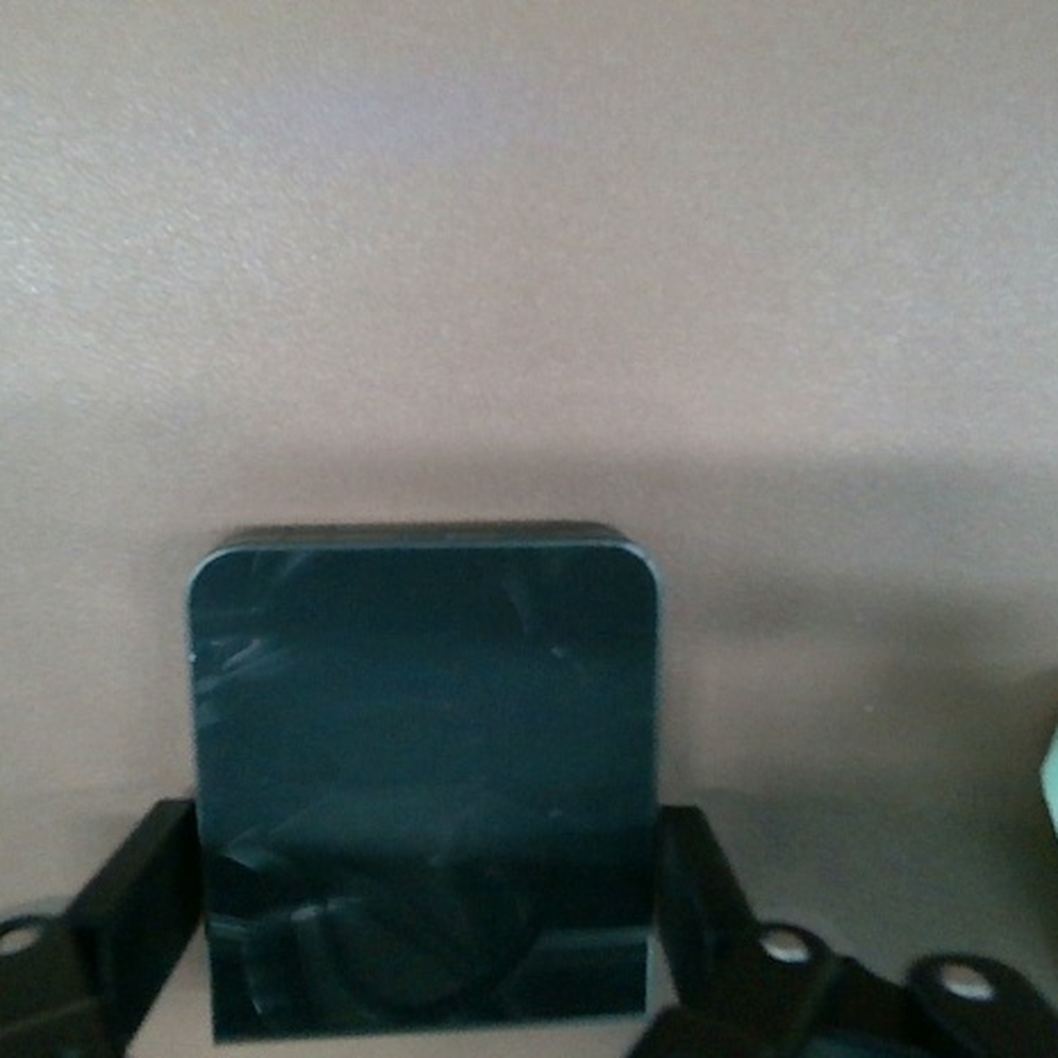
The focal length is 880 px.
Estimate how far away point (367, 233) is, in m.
0.142
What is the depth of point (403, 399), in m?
0.146
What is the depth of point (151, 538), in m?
0.148
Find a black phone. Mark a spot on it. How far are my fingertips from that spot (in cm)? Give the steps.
Where the fingertips would meet: pixel (437, 836), depth ≈ 16.4 cm
Black phone: pixel (422, 742), depth ≈ 13.5 cm
Ahead = object depth − fingertip depth = 13.5 − 16.4 = -2.9 cm
Right of the fingertips ≈ 0.0 cm
Down from the fingertips ≈ -2.5 cm
Straight-line distance = √(ahead² + right² + down²) = √((-2.9)² + 0.0² + (-2.5)²) = 3.8 cm
